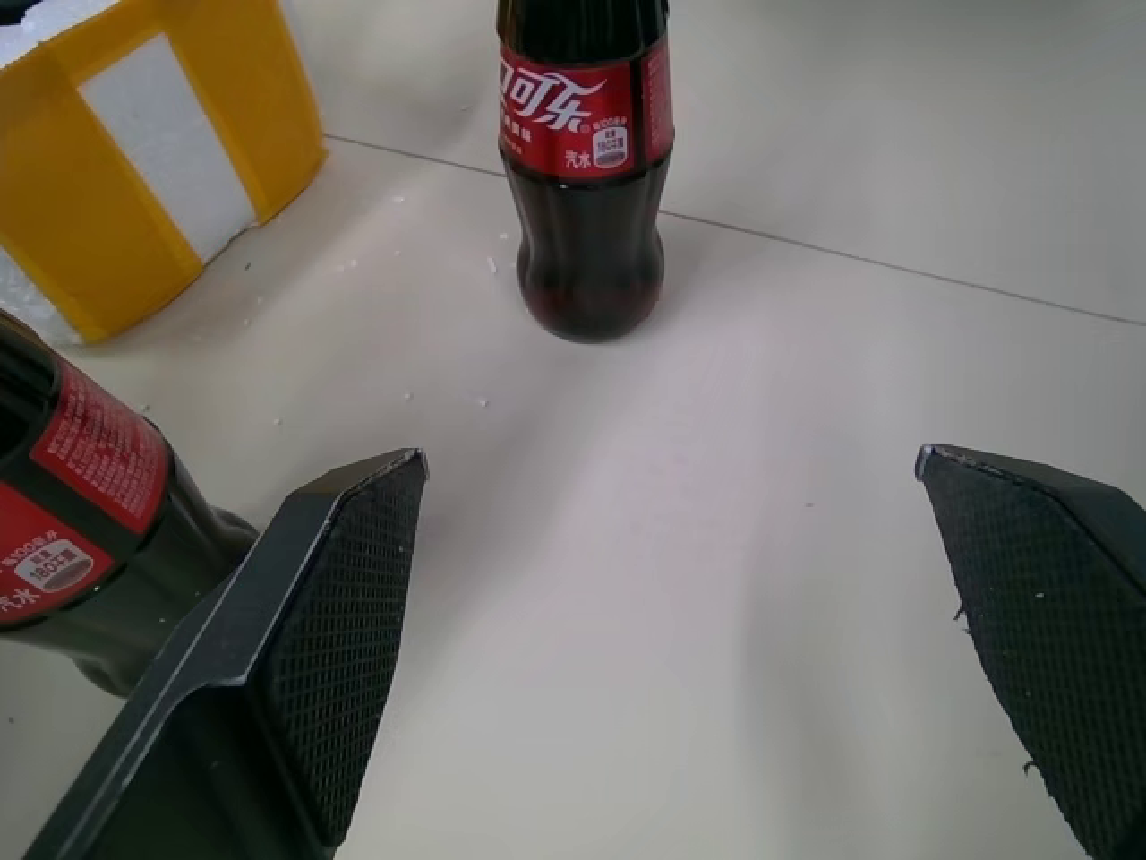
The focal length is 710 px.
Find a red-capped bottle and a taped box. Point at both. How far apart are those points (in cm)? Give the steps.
Red-capped bottle: pixel (586, 90), depth ~ 19.6 cm
Taped box: pixel (162, 133), depth ~ 25.6 cm
Gap across the image ~ 15.4 cm
Depth gap = 25.6 - 19.6 = 6.0 cm
Total distance = sqrt(gap across the image**2 + depth gap**2) = sqrt(15.4**2 + 6.0**2) = 16.5 cm
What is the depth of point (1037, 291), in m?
0.294
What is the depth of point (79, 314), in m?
0.260
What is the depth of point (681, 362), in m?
0.276
